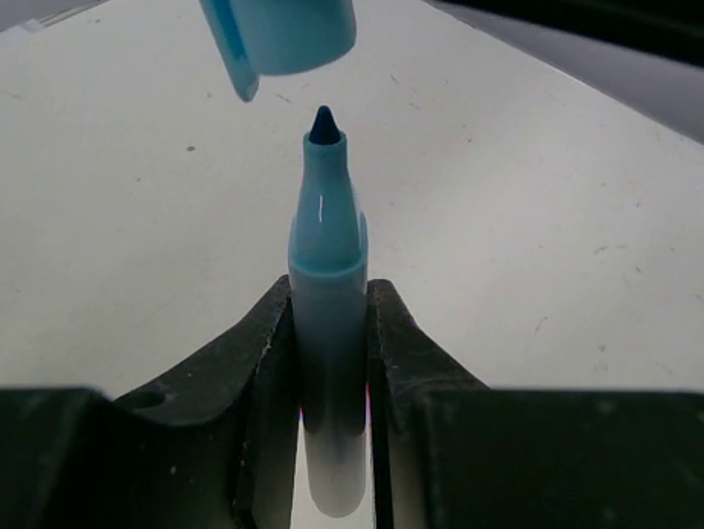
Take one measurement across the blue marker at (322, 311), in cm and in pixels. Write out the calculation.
Actual size ~ 1.3 cm
Opposite edges: (293, 311), (364, 311)
Apparent size = 364 - 293 = 71 px
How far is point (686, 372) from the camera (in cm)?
46.5
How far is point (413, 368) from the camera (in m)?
0.089
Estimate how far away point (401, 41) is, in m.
0.681
